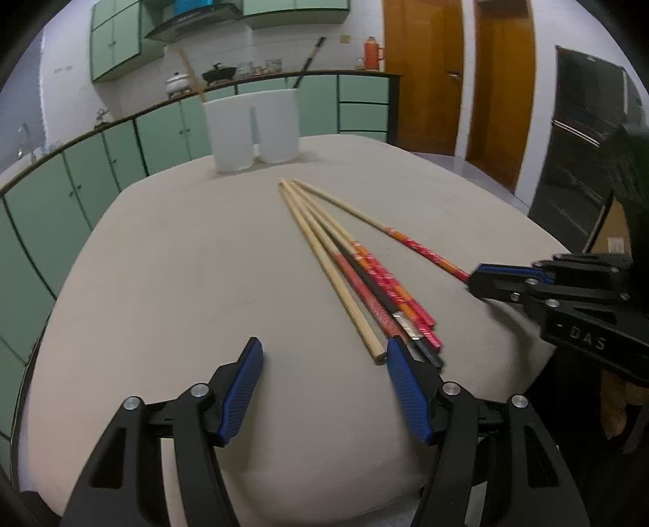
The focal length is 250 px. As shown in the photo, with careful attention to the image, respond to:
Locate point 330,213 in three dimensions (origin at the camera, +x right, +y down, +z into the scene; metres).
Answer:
(0.006, -0.060, 0.234)

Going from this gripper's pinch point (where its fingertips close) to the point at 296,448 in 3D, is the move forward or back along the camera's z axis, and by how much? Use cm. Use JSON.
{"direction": "back", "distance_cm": 4.2}

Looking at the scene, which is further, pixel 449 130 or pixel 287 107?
pixel 449 130

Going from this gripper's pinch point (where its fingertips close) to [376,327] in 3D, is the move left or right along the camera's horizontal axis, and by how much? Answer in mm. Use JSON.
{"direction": "right", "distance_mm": 30}

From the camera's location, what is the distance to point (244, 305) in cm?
15.0

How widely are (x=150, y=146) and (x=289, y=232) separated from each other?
2.189 metres

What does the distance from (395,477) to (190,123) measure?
2153 millimetres

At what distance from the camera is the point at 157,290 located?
16.1 centimetres

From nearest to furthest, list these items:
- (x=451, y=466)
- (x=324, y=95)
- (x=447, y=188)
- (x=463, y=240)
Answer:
(x=451, y=466) → (x=463, y=240) → (x=447, y=188) → (x=324, y=95)

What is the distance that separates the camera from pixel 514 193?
1.564 m

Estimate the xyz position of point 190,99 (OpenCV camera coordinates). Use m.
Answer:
(-1.004, -1.323, 1.322)

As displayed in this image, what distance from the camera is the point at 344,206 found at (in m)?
0.237

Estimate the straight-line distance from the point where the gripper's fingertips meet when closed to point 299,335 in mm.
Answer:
14

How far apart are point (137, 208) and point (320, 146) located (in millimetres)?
347

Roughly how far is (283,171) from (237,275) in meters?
0.217

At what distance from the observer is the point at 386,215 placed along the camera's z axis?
23.0 cm

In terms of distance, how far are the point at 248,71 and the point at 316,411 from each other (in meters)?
2.095

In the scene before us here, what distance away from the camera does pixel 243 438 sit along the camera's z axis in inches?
3.57

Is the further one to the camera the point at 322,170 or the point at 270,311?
the point at 322,170

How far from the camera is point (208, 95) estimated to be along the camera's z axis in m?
1.329

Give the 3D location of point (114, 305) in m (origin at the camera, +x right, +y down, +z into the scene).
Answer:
(-0.172, 0.025, 0.148)

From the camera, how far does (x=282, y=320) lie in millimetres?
142

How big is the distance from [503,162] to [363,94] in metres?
1.451

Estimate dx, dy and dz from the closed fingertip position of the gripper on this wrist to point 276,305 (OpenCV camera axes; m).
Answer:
(-0.029, -0.016, 0.020)

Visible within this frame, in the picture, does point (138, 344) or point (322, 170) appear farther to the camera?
point (322, 170)

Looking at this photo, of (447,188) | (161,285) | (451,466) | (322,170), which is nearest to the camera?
(451,466)

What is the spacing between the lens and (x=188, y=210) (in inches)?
10.15
